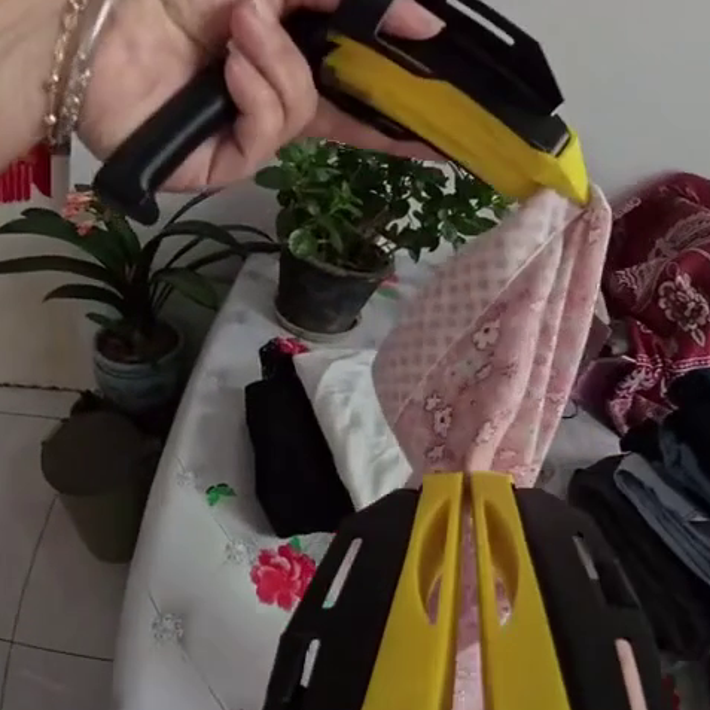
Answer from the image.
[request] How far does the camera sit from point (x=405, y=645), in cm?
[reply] ~6.0 cm
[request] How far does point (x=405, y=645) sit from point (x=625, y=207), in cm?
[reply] ~125.9 cm
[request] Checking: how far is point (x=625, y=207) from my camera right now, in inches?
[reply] ~38.7 in
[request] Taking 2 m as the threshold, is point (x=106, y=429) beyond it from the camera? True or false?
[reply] false
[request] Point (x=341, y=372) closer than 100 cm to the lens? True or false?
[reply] true
